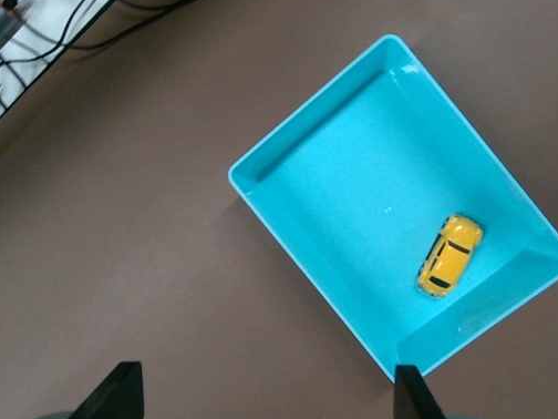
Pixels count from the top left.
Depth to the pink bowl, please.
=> I don't see a pink bowl.
